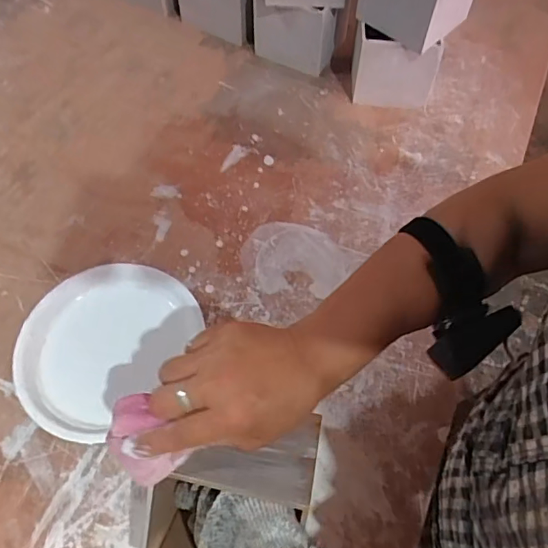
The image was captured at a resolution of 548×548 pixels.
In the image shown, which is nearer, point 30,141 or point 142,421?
point 142,421

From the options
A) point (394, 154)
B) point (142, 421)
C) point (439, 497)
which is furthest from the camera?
point (394, 154)

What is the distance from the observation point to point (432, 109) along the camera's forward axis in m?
0.72

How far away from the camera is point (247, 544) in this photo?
32.9 cm

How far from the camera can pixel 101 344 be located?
512 mm

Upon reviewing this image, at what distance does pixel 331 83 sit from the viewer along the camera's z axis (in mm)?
744

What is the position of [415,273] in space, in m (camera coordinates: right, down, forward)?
(0.102, -0.001, 0.356)

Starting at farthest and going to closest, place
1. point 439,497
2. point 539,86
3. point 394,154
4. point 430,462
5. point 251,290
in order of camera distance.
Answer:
1. point 539,86
2. point 394,154
3. point 251,290
4. point 430,462
5. point 439,497

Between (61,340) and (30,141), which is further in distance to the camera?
(30,141)

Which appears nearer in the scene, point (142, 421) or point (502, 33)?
point (142, 421)

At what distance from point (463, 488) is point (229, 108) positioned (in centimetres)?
56.3

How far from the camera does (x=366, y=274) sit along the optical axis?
0.37 meters

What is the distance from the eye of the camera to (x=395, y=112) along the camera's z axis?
723mm

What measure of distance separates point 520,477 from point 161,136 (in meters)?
0.59

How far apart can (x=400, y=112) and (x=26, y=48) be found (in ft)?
1.87

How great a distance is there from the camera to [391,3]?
0.59 m

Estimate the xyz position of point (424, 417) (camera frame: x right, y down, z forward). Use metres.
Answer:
(0.156, 0.147, 0.517)

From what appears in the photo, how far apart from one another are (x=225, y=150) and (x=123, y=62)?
231mm

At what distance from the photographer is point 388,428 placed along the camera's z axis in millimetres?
514

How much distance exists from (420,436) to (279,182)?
1.158ft

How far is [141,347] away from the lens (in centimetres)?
51.5

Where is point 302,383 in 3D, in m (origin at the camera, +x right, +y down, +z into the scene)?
(0.020, 0.072, 0.335)
